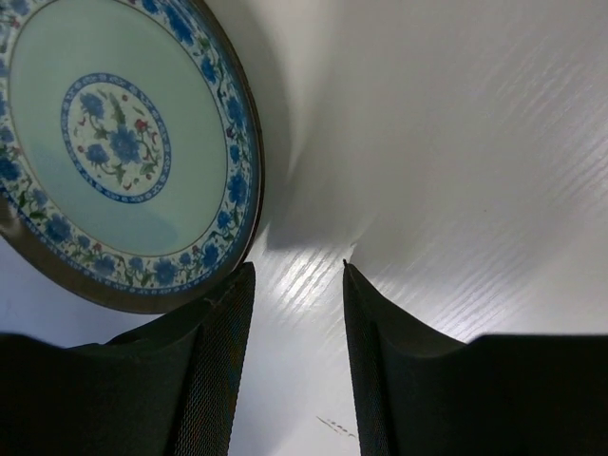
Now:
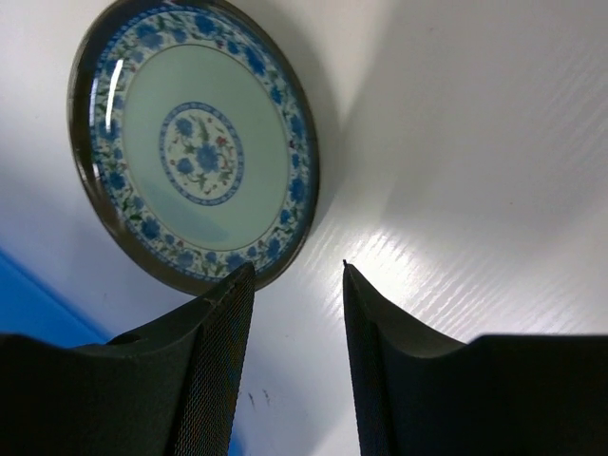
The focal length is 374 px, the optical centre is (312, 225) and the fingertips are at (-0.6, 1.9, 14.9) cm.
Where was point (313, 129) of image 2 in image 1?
[255, 118]
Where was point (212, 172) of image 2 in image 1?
[132, 163]
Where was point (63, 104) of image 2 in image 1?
out of view
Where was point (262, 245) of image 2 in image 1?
[197, 251]
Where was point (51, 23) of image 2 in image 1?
out of view
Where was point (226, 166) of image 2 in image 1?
[149, 157]
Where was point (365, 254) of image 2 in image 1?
[317, 262]
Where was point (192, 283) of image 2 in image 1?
[114, 295]
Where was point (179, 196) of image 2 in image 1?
[92, 190]
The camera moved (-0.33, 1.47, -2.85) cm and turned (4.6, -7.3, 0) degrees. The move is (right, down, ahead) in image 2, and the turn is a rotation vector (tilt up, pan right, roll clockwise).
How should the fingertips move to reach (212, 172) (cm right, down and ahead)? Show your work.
Same point in image 1: (132, 163)
Lens distortion: small
Without the rotation = (132, 163) rotated by (-4.6, 7.3, 0) degrees = (189, 196)
Shift in y = 196 - 172 = 24 px
Pixels from centre = 196 - 225 = -29 px
Depth = (focal length * move down - pixels from centre * move ahead) / shift = (374 * 1.47 - (-29) * (-2.85)) / 24 = (549.78 - 82.65) / 24 = 467.13 / 24 = 19.5 cm
Right of the camera = (x - centre x) * depth / focal length = (212 - 312) * 19.5 / 374 = -5.2 cm
Down from the camera = (y - centre y) * depth / focal length = (172 - 225) * 19.5 / 374 = -2.8 cm
From the fingertips = (right, down, depth) - fingertips = (-5.2, -2.8, 19.5) - (-0.6, 1.9, 14.9) = (-4.6, -4.7, 4.6) cm
If I closed now, would that point be between the fingertips? no
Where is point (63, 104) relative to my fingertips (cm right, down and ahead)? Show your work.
Same point in image 1: out of view, so can't triangulate
Estimated depth: about 22.5 cm
Right of the camera: about -15.2 cm
Down from the camera: about -7.3 cm
From the fingertips = (right, down, depth) - fingertips = (-15.2, -7.3, 22.5) - (-0.6, 1.9, 14.9) = (-14.6, -9.2, 7.6) cm
If I closed now, would that point be between the fingertips? no
